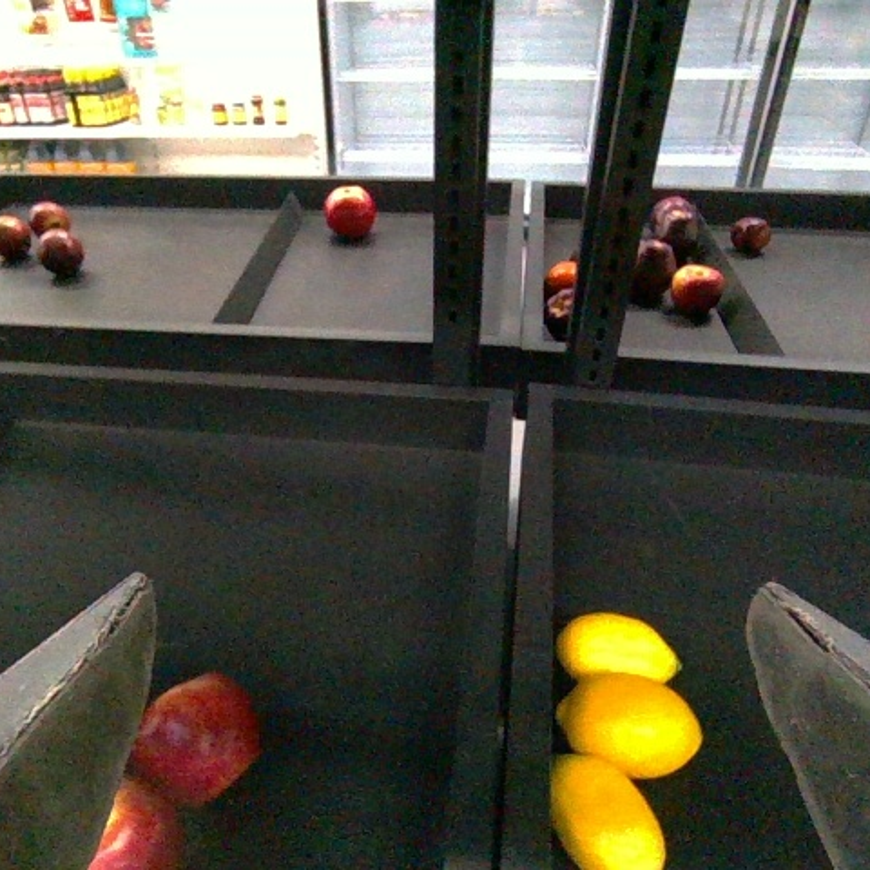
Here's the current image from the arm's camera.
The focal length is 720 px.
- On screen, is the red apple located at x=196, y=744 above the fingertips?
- no
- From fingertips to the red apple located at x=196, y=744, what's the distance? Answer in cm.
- 42.0 centimeters
